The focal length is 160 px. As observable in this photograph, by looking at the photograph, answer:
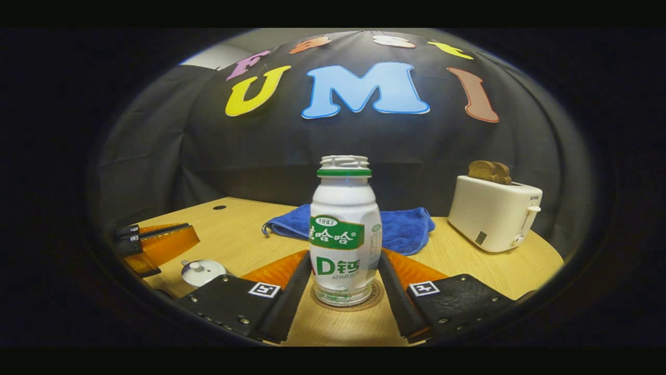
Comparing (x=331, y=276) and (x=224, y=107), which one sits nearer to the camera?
(x=331, y=276)

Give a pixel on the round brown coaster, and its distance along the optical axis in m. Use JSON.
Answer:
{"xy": [372, 299], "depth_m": 0.140}

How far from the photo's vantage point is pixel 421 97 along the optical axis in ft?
0.883

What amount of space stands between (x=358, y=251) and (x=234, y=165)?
0.632m

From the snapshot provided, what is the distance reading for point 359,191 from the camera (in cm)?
10.5

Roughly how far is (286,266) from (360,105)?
427 mm

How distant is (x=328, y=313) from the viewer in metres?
0.129

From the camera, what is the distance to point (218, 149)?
1.555 ft

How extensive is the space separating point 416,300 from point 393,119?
0.418 meters

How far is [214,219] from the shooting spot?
1.241 ft

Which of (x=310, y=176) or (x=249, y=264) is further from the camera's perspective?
(x=310, y=176)

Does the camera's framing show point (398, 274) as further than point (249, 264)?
No

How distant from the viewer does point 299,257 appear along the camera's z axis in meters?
0.130

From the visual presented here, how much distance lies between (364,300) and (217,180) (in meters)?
0.708

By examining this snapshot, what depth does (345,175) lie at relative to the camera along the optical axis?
4.00 inches

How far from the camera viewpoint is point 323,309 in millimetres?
136

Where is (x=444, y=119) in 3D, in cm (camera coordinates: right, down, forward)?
(29.9, -24.5, 27.3)

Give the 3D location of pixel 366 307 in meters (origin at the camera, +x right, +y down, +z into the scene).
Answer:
(0.037, 0.137, 0.132)
